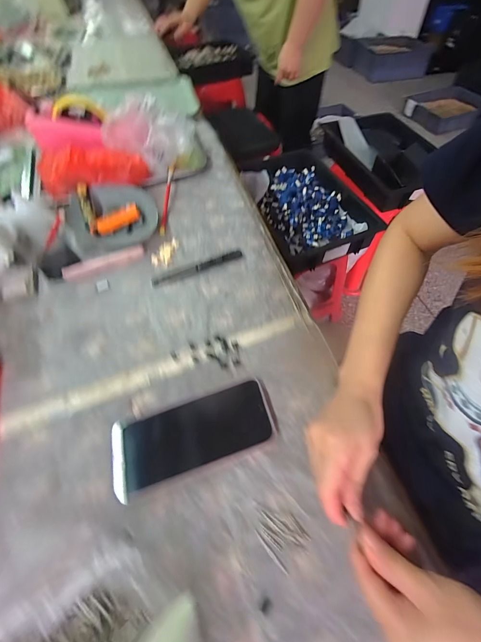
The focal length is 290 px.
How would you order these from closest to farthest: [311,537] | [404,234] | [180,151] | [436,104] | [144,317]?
[311,537] → [404,234] → [144,317] → [180,151] → [436,104]

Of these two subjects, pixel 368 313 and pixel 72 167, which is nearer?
pixel 368 313

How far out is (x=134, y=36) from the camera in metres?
1.053

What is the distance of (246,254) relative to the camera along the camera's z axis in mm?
452

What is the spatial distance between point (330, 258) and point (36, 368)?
2.169 ft

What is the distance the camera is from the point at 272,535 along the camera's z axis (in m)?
0.292

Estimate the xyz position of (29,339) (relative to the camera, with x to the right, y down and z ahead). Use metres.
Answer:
(-0.268, 0.018, 0.423)

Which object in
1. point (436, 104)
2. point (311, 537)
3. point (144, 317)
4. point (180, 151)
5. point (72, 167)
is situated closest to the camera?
point (311, 537)

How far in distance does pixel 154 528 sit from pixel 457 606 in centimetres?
24.5

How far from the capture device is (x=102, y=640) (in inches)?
10.14

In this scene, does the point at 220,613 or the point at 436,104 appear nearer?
the point at 220,613

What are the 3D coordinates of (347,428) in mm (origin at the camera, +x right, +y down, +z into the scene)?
(95, 90, 255)

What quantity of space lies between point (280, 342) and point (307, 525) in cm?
18.8

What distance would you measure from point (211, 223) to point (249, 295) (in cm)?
16.5

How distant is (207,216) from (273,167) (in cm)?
55.3

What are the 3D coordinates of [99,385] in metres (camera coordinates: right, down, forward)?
(-0.162, 0.070, 0.379)

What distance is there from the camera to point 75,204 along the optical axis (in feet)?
1.683

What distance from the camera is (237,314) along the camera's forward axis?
1.339 ft

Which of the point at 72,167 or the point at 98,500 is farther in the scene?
the point at 72,167

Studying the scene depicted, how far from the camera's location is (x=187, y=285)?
0.440m

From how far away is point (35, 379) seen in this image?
1.292 ft

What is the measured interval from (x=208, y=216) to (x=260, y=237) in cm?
10.5

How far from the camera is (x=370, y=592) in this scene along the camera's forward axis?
227mm
